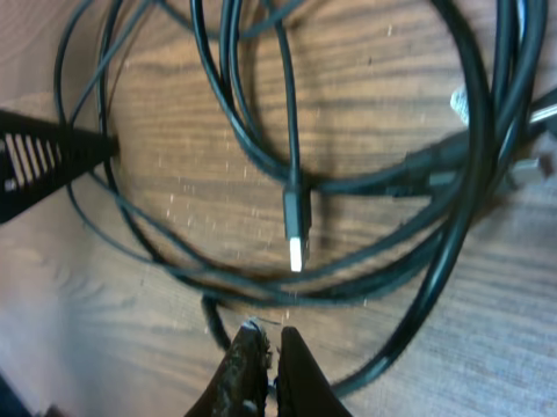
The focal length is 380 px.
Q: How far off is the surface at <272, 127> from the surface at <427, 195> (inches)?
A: 3 in
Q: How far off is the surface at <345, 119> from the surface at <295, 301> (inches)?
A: 3 in
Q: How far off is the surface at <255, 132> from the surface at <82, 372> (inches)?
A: 13 in
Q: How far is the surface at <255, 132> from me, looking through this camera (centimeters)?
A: 17 cm
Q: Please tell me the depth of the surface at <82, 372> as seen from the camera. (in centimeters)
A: 37 cm
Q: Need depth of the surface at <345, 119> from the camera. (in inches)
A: 5 in
